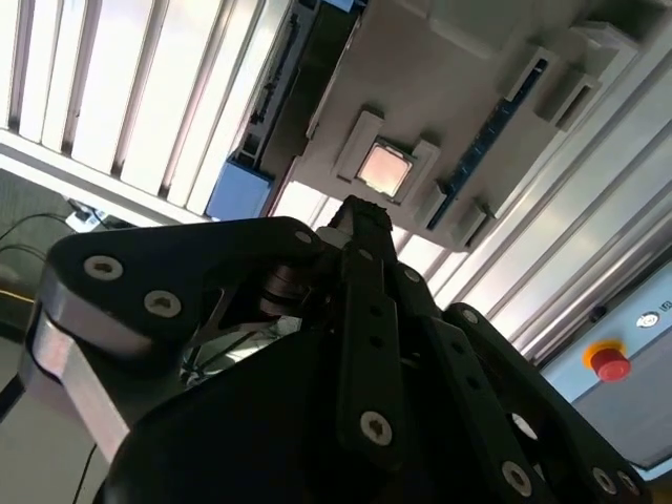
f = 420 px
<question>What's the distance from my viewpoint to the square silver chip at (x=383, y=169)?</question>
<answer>about 0.313 meters</answer>
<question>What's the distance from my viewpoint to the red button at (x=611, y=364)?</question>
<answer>about 0.363 meters</answer>
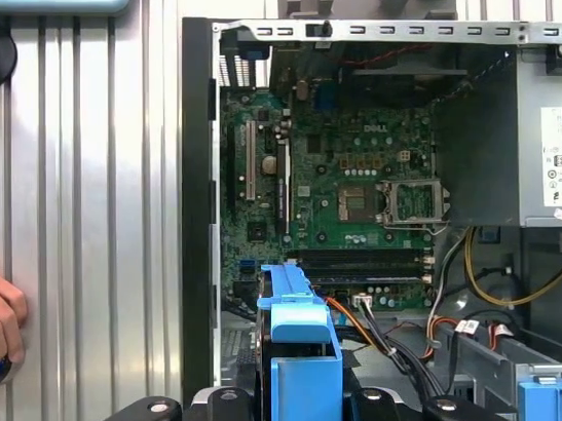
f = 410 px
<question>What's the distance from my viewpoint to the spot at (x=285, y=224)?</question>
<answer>about 0.380 meters</answer>
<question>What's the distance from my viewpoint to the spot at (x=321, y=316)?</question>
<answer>about 0.127 meters</answer>
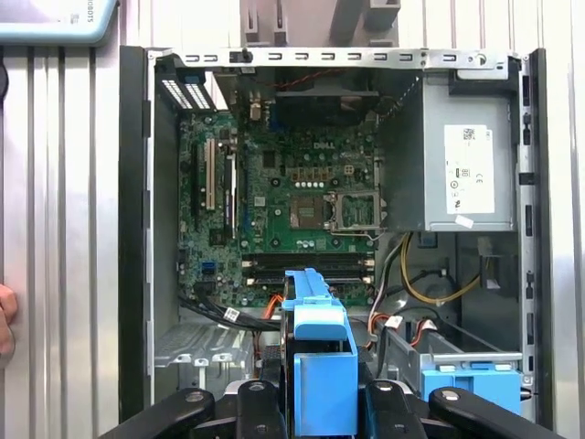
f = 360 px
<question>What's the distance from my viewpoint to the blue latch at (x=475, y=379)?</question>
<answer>about 0.299 meters</answer>
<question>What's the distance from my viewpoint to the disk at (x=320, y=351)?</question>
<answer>about 0.129 meters</answer>
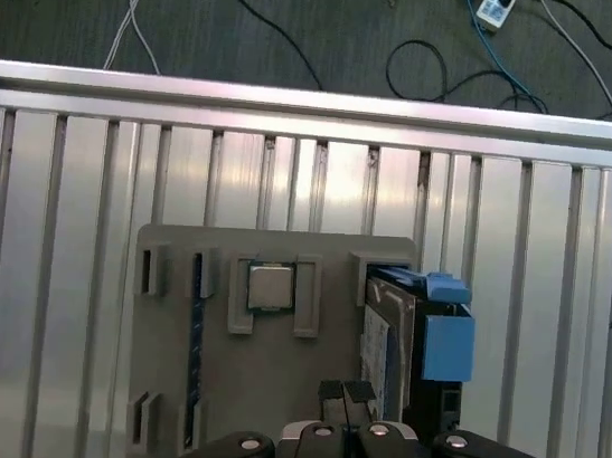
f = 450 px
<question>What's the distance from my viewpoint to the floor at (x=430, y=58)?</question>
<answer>about 1.186 meters</answer>
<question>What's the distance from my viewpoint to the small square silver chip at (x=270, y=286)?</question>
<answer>about 0.319 meters</answer>
